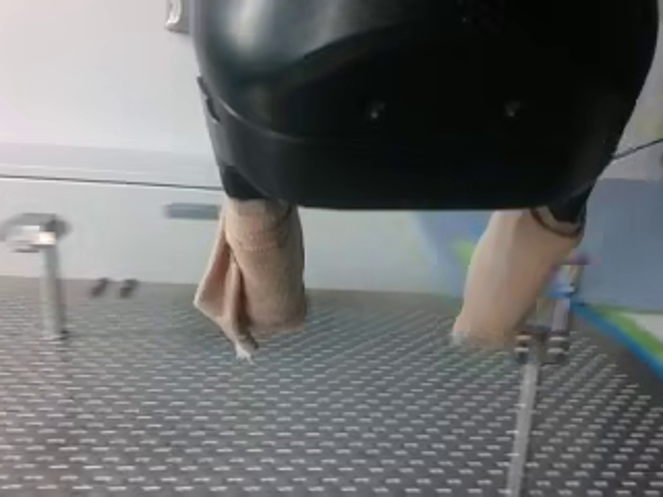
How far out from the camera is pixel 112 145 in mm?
1352

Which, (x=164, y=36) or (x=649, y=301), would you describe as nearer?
(x=649, y=301)

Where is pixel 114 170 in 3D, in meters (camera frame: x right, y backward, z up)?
(-0.395, -1.175, 0.142)

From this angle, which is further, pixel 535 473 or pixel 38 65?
pixel 38 65

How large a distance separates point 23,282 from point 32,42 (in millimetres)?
767

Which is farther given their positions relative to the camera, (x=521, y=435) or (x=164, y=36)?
(x=164, y=36)

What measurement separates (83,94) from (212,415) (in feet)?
3.418

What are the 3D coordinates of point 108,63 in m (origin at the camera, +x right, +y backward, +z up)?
(-0.448, -1.303, 0.373)

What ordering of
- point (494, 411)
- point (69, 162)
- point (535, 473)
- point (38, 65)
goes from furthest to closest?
1. point (38, 65)
2. point (69, 162)
3. point (494, 411)
4. point (535, 473)

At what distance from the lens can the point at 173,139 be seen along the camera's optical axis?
135.7cm

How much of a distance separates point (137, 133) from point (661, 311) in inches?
41.32

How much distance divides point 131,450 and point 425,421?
0.211 meters

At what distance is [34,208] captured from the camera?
1.127 m

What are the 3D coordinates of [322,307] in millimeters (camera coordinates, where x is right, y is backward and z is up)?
(-10, -693, -65)

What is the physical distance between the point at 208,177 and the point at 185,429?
0.804 metres

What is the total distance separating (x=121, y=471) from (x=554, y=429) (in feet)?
1.020

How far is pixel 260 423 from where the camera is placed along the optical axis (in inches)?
18.10

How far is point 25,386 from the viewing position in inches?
19.48

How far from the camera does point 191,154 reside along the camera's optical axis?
1.369 meters

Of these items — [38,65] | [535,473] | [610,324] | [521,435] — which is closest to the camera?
[521,435]

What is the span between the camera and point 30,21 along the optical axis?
4.158 feet

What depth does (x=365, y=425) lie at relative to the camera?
463 millimetres

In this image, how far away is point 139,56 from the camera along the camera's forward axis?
51.39 inches
